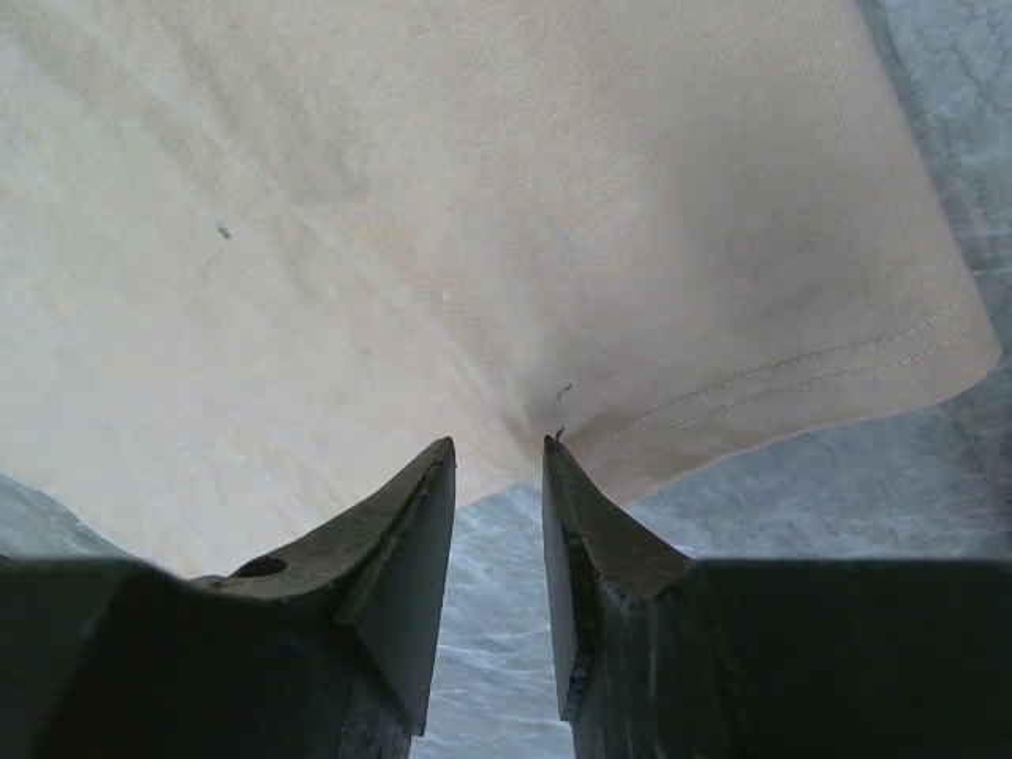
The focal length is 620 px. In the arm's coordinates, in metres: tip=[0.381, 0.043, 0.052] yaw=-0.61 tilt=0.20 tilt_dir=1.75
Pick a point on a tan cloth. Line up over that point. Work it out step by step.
Tan cloth: at (318, 237)
Where the gripper would land: (519, 354)
Gap right in the picture ~ -0.052 m
Gap up in the picture ~ 0.033 m
Picture right, in the arm's axes = (cos(yaw), sin(yaw)) = (cos(-0.61), sin(-0.61)) = (0.820, -0.573)
Picture up, in the arm's axes = (-sin(yaw), cos(yaw)) = (0.573, 0.820)
Move = gap right * picture right + gap up * picture up = -0.052 * (0.820, -0.573) + 0.033 * (0.573, 0.820) = (-0.024, 0.057) m
New position = tip + move = (0.381, 0.043) + (-0.024, 0.057) = (0.357, 0.100) m
Distance to move = sqrt((-0.024)**2 + 0.057**2) = 0.062 m
Already lined up (within 0.02 m)? 0.062 >= 0.02, so no
